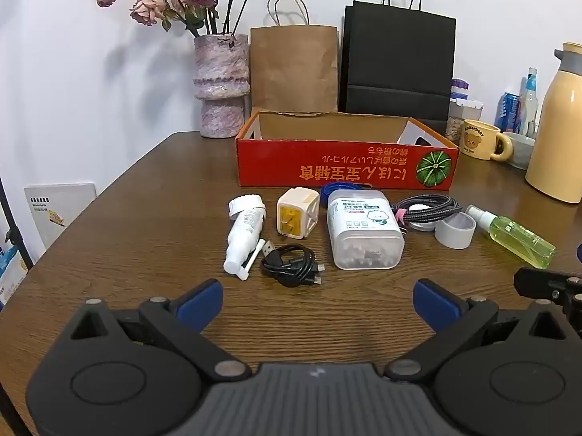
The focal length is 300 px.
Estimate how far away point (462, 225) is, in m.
0.324
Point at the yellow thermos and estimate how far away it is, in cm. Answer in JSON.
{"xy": [569, 125], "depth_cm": 38.9}
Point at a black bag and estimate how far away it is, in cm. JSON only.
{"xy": [397, 65], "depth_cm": 59.9}
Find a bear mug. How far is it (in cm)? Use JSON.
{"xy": [481, 139], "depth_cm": 60.6}
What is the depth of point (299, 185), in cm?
42.5
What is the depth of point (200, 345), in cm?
6.7
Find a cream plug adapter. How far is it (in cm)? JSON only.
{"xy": [297, 213], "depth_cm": 29.8}
